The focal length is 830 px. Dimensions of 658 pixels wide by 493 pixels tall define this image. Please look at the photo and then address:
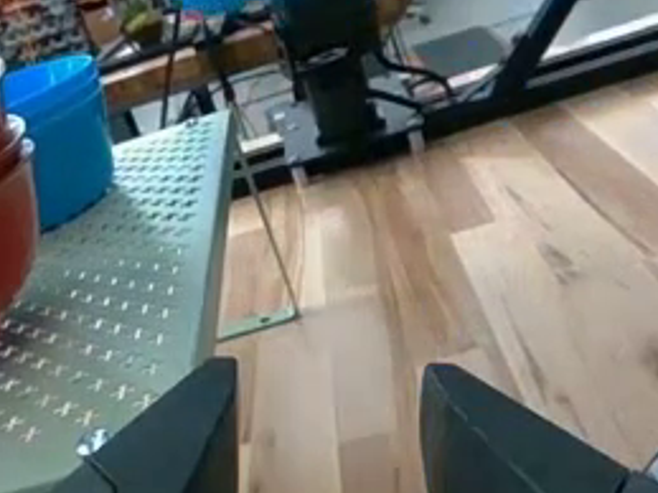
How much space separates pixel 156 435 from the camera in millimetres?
80

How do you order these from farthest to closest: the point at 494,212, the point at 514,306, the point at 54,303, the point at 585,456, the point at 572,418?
the point at 494,212
the point at 514,306
the point at 572,418
the point at 54,303
the point at 585,456

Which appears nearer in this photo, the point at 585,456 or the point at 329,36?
the point at 585,456

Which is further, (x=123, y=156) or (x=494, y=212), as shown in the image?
(x=494, y=212)

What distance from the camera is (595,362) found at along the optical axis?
1.307 feet

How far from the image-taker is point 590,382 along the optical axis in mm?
388

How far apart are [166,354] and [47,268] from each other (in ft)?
0.421

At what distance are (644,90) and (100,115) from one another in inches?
19.79

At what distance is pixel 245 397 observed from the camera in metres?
0.464

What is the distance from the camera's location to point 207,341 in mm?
246

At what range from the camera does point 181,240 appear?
317mm

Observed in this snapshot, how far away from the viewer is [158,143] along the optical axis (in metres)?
0.480

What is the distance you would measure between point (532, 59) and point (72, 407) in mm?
632

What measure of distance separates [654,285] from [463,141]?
32.3 centimetres

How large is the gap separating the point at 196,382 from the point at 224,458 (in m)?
0.014

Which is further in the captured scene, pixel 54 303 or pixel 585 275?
pixel 585 275

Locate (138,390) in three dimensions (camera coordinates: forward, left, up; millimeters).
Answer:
(218, 52, -39)

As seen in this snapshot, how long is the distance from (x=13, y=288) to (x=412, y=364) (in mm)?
234

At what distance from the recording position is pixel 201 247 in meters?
0.300

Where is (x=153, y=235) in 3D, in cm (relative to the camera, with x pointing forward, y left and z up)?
(33.4, 7.2, 0.5)

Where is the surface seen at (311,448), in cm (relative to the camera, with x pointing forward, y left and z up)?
(40.0, 0.9, -9.9)

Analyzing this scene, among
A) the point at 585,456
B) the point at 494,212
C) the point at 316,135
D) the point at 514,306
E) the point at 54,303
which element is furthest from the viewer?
the point at 316,135

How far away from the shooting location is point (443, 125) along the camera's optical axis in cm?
76.1
